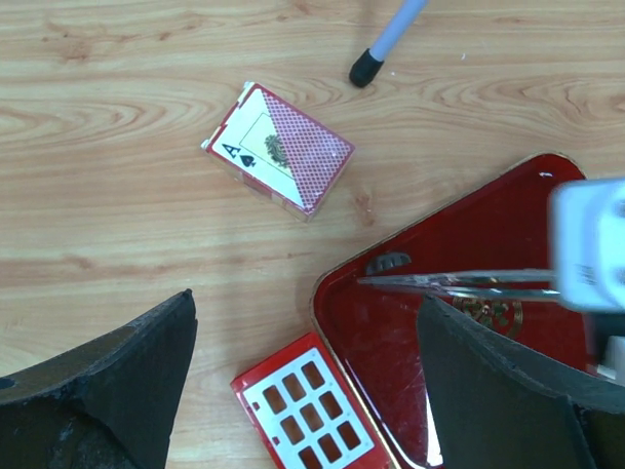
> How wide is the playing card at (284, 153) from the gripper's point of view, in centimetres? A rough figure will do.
9 cm
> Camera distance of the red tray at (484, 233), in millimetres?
342 mm
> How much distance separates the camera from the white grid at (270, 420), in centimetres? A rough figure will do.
28 cm
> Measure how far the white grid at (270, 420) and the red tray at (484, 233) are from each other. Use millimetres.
210 mm
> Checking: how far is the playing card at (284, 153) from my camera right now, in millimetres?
322 mm
